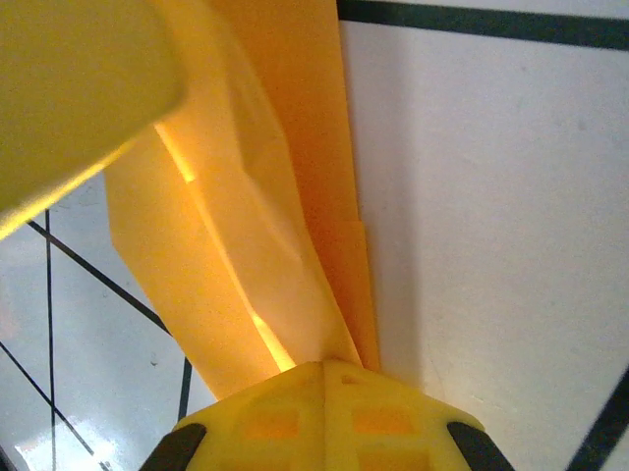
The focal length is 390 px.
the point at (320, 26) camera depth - 3.0 inches.
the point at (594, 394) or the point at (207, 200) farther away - The point at (207, 200).
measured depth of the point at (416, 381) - 3.2 inches.
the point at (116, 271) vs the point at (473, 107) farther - The point at (116, 271).
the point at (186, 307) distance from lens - 4.5 inches.
